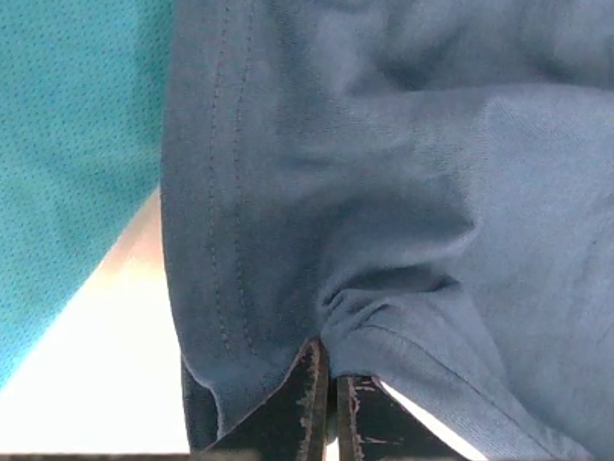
1. What is the depth value of the point at (301,438)? Answer in inches.
Around 3.3 inches.
2. What is the distance between the camera and the point at (350,5)? Answer in inches.
Around 6.7 inches.
3. Which has the larger depth value, the point at (601,431) or the point at (591,22)?
The point at (601,431).
4. Camera-wise, the point at (505,239) or the point at (251,38), which is closer?
The point at (251,38).
5. How much is the distance from the point at (505,239) to the point at (251,38)? Answer in inches.
Around 4.1 inches.
6. Checking: how far is the point at (547,35) from my camera right now? Answer in inches.
Around 7.4 inches.
7. Estimate, in the real 3D scene, the distance from the point at (591,22) to the point at (350,5). Answer in inches.
Around 3.2 inches.
8. What is the direct line distance between the point at (601,431) and the point at (547,35)? Answer in inches.
Around 6.3 inches.
